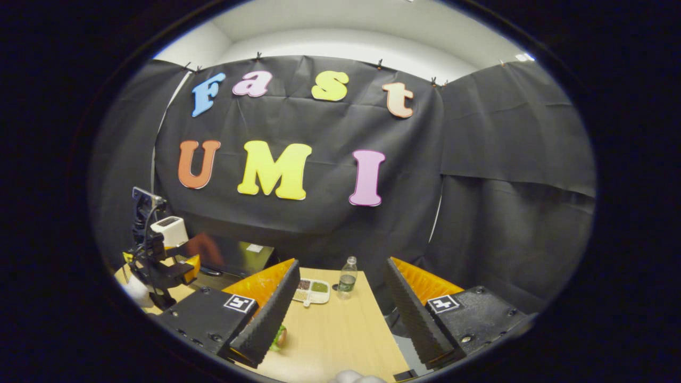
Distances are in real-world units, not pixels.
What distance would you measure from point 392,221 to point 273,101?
963 mm

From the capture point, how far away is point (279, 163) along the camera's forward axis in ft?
2.482

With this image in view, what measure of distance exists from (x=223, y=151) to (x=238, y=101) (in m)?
0.335

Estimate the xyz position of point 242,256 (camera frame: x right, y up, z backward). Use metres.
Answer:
(-0.340, -0.238, -0.479)

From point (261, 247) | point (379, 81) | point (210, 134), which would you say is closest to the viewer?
point (261, 247)

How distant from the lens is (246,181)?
2.401ft

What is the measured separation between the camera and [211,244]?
48.1 centimetres

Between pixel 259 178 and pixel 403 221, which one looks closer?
pixel 259 178

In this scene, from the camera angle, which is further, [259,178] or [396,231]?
[396,231]

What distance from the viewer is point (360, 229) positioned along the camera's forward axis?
0.840m

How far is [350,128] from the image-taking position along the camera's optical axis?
785 mm

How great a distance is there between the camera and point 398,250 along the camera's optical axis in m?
0.879

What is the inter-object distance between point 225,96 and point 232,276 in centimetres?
103.0

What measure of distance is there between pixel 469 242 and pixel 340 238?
644 mm

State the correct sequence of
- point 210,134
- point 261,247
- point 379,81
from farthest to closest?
point 379,81
point 210,134
point 261,247

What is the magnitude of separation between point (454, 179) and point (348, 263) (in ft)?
2.287

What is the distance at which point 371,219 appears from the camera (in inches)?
33.21

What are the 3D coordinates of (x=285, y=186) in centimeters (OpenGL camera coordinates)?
(-26.4, 4.5, -77.0)

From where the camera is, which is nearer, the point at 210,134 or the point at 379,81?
the point at 210,134

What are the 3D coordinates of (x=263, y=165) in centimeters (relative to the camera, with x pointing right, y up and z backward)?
(-37.3, 16.1, -74.3)

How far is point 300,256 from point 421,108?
1155 millimetres

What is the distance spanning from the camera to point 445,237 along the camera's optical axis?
2.466 feet

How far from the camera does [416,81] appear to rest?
2.583 ft
